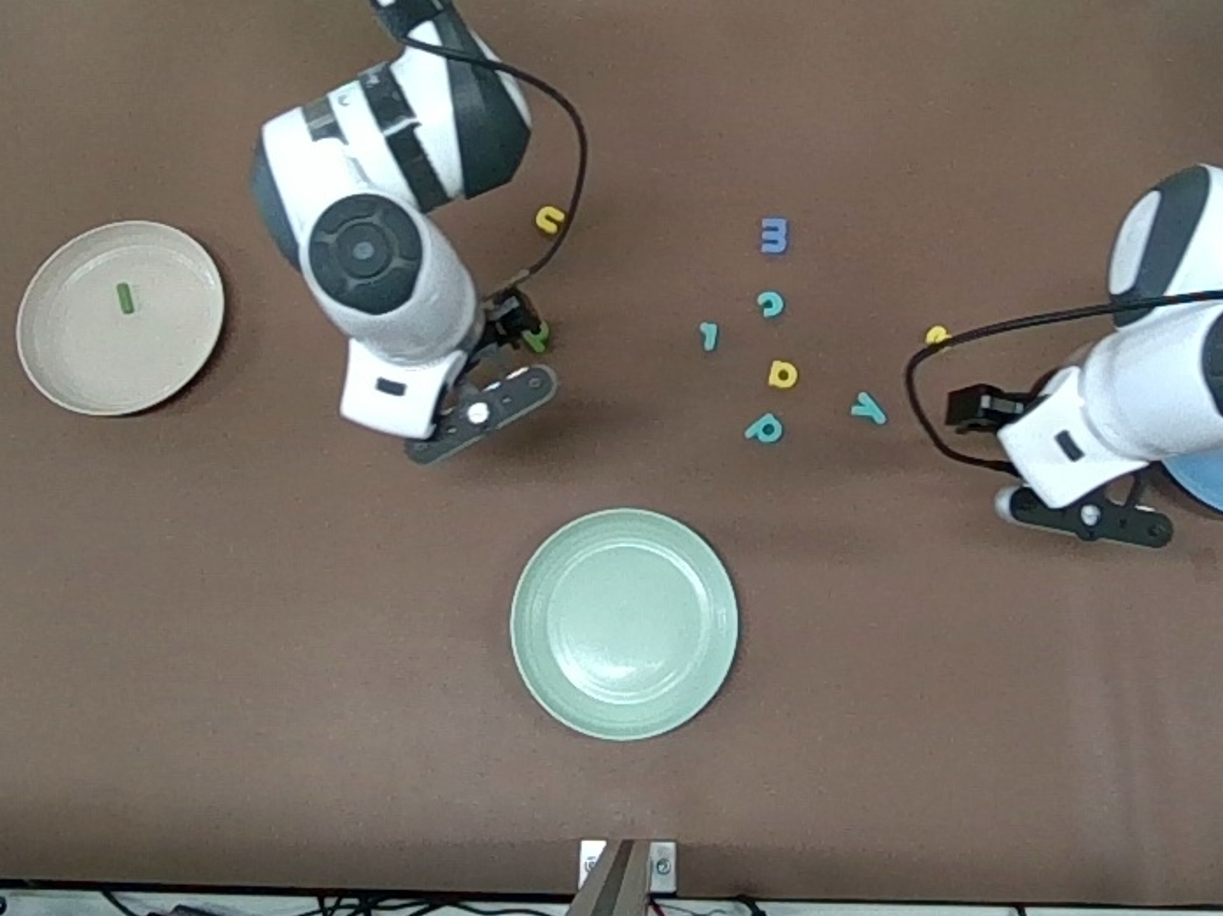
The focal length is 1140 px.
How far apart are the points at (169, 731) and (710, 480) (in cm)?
52.8
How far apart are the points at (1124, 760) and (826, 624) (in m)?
0.274
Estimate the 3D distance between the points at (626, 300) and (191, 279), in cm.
43.1
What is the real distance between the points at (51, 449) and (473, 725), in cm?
48.2
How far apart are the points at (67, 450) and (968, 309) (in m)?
0.879
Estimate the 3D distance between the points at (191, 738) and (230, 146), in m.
0.584
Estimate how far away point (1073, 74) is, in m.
1.211
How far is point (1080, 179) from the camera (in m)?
1.169
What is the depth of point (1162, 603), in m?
1.033
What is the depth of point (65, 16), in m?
1.239
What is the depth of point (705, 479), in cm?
107.5
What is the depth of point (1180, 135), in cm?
118.6
